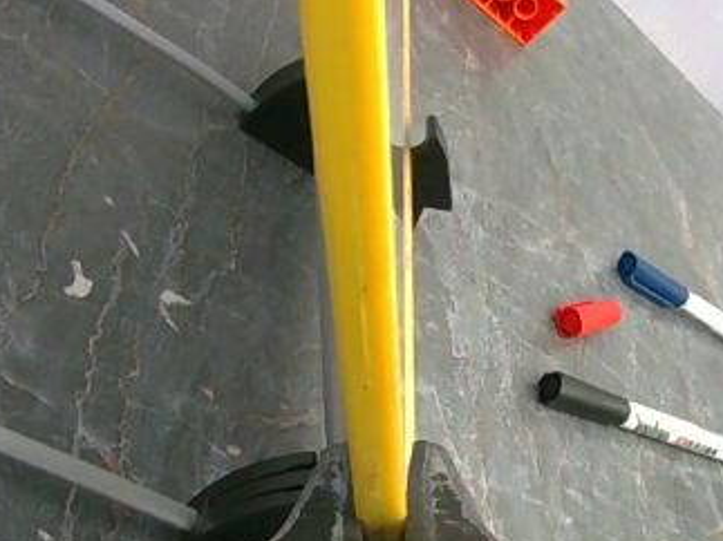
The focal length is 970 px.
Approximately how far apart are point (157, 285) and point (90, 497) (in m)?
0.063

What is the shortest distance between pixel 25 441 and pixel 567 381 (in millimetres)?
198

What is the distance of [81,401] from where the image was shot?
0.204 metres

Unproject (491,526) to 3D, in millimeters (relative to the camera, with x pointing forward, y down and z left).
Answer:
(268, 72, -37)

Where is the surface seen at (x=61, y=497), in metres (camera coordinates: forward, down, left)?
(0.187, 0.044, 0.058)

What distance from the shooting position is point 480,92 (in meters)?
0.452

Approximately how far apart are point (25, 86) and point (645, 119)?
45.0 cm

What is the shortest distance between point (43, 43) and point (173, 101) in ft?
0.129

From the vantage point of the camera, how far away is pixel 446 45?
459 millimetres

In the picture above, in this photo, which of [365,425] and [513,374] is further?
[513,374]

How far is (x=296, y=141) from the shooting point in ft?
1.011

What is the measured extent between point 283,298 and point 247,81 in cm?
8.9

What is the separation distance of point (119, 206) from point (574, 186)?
0.272 m

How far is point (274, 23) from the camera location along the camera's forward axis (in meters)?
0.358

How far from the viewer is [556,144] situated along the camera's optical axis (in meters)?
0.480

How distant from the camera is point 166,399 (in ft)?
0.718

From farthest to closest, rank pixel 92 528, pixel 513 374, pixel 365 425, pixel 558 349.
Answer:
pixel 558 349 → pixel 513 374 → pixel 92 528 → pixel 365 425

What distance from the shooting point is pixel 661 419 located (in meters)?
0.359

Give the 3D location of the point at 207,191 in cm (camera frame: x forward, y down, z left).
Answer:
(27.4, -2.2, 4.3)

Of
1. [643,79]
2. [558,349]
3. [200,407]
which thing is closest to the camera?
[200,407]

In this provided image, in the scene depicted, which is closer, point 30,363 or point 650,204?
point 30,363

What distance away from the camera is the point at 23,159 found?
0.235 m

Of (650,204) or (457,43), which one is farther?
(650,204)
